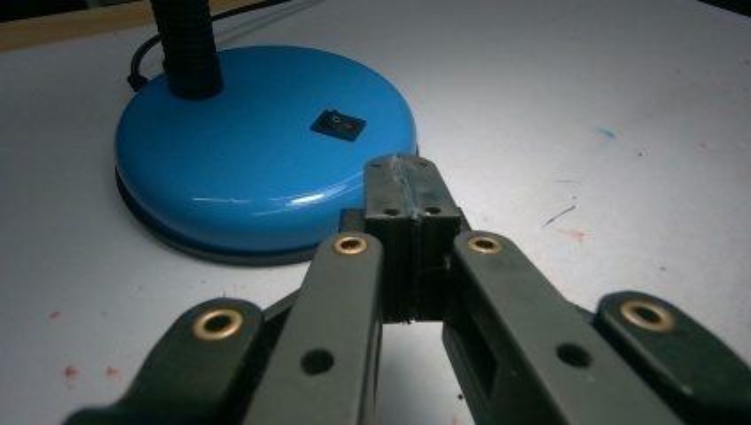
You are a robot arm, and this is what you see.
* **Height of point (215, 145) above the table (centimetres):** 2.4
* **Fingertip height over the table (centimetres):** 5.4
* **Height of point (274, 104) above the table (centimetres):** 2.5
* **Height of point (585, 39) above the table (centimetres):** 0.0
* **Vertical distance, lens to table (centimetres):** 13.1
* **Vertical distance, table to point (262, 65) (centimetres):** 2.5
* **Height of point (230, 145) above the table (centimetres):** 2.4
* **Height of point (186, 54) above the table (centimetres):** 4.5
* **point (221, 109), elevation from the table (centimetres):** 2.5
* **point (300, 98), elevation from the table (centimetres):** 2.5
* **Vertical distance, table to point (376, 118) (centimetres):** 2.4
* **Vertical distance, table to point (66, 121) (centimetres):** 0.0
